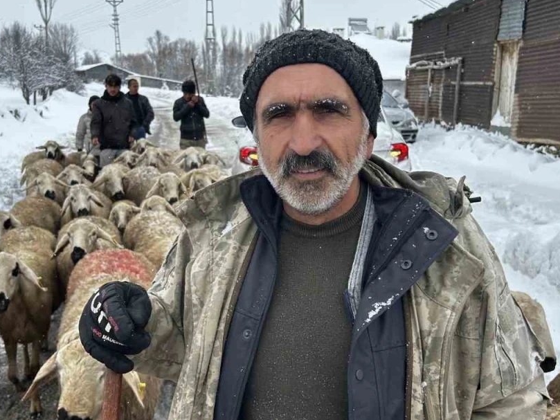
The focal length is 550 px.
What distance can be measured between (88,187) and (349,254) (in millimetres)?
7807

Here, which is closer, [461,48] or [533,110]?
[533,110]

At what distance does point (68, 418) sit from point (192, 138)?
9.94 meters

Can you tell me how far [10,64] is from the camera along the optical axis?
93.7 ft

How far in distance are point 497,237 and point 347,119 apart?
21.5 ft

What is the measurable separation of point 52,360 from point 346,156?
2385 mm

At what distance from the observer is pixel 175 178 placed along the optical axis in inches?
343

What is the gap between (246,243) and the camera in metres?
1.71

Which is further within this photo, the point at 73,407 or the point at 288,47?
the point at 73,407

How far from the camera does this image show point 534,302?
4047mm

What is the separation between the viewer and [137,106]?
38.3 ft

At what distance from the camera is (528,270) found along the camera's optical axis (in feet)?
22.3

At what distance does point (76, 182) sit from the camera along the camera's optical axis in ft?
31.0

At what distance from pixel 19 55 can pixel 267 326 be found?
100ft

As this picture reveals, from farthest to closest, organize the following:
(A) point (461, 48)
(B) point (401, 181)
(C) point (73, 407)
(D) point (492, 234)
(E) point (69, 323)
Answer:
(A) point (461, 48)
(D) point (492, 234)
(E) point (69, 323)
(C) point (73, 407)
(B) point (401, 181)

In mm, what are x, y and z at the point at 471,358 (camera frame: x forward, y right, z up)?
(1505, 509, -398)

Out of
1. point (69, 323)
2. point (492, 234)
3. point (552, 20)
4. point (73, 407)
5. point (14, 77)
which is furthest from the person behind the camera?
point (14, 77)

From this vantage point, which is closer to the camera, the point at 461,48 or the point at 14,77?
the point at 461,48

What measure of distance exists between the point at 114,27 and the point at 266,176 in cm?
7971

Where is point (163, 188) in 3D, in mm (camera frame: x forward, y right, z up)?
(8595, -1836, 337)

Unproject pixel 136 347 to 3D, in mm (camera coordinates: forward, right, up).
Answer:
(1639, -437, -418)

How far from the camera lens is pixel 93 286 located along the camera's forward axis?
178 inches

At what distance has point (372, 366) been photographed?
4.79 feet
